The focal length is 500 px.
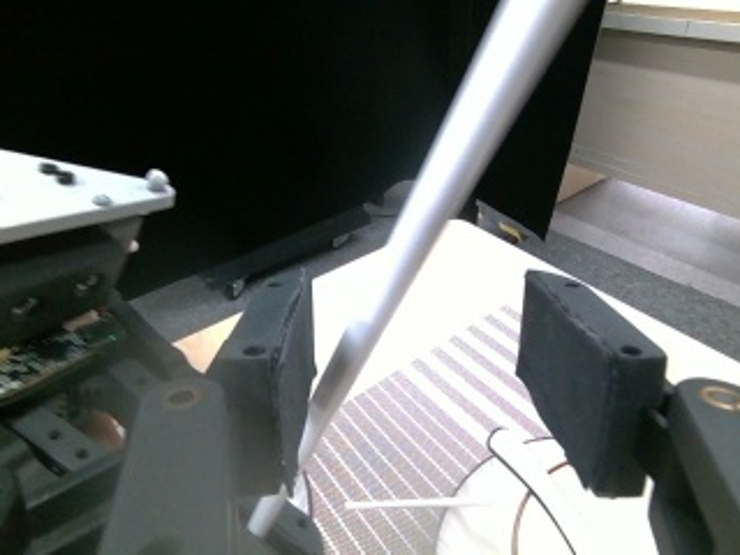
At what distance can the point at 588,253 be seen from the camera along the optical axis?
1.688 metres

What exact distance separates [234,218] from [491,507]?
1.255 metres

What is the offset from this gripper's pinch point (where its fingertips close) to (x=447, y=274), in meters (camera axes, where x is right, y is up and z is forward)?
(0.074, 0.010, 0.430)

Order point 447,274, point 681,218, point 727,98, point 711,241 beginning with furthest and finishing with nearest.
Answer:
point 681,218
point 711,241
point 727,98
point 447,274

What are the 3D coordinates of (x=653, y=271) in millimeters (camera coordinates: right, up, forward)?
(899, 18, 1581)

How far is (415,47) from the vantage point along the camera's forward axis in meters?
1.474

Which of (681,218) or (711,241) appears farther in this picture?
(681,218)

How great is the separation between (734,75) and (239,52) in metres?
1.213

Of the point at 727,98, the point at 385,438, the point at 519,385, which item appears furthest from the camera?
the point at 727,98

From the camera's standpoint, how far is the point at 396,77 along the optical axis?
1.498 m

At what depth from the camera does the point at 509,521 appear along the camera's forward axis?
0.317 metres

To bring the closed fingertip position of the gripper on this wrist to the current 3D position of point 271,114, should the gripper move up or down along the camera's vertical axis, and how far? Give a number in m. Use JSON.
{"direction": "up", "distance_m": 0.441}

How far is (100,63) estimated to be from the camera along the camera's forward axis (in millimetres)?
1052

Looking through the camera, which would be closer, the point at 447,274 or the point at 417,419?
the point at 417,419

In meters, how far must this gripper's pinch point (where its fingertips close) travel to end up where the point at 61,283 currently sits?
0.100

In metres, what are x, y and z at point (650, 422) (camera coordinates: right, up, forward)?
(0.040, -0.021, 0.071)

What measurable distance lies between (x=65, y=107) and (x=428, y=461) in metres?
1.091

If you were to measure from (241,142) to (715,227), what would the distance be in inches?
64.38

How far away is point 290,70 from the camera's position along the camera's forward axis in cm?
130.0

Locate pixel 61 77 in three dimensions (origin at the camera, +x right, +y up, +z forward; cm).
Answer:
(-63.2, 41.0, 102.3)

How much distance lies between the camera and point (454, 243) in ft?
1.936

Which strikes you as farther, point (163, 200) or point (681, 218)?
point (681, 218)

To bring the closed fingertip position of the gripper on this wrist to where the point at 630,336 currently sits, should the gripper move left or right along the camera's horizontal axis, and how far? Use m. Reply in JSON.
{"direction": "right", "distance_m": 0.030}

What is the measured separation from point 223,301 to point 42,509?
1.516m

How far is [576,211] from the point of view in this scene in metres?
1.920

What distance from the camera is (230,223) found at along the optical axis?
1.443 m

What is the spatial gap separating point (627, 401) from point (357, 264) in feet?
1.648
